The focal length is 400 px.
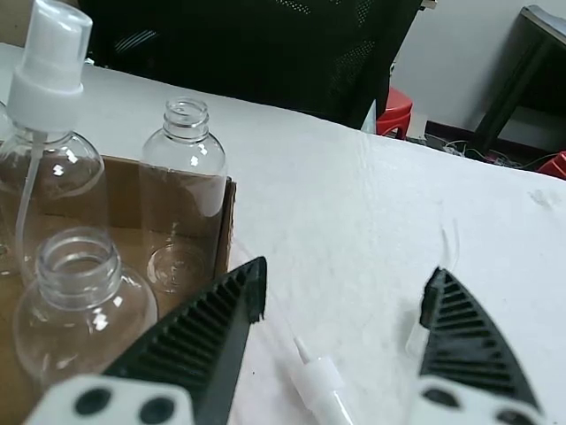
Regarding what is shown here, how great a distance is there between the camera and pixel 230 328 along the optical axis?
0.09 meters

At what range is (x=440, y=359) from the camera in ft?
0.28

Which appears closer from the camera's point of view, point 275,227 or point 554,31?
point 275,227

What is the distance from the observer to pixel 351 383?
21.4 centimetres

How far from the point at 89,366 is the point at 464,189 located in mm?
357

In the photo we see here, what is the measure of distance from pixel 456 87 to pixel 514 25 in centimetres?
31.0

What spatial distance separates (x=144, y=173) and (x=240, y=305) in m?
0.11

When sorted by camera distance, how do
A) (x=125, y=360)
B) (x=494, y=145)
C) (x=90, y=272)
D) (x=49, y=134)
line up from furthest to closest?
1. (x=494, y=145)
2. (x=49, y=134)
3. (x=90, y=272)
4. (x=125, y=360)

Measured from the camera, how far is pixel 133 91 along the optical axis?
39.2 centimetres

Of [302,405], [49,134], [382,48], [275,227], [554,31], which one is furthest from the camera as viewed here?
[554,31]

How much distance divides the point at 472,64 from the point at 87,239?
192.5cm

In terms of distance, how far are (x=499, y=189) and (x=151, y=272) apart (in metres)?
0.34

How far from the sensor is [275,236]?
0.935ft

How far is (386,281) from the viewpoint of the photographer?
0.904 feet

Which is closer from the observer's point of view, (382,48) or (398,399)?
(398,399)

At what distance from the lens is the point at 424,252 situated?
306 millimetres

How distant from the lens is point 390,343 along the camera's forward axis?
0.24 meters

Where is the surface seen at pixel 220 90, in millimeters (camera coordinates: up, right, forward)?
(167, -97, 547)

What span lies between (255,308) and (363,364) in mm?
134

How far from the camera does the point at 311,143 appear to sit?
1.276ft

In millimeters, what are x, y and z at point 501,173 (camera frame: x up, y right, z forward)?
(42, 223, 425)

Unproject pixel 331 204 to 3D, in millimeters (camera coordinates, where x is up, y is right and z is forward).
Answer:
(6, 33, 326)

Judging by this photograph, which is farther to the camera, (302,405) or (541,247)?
(541,247)
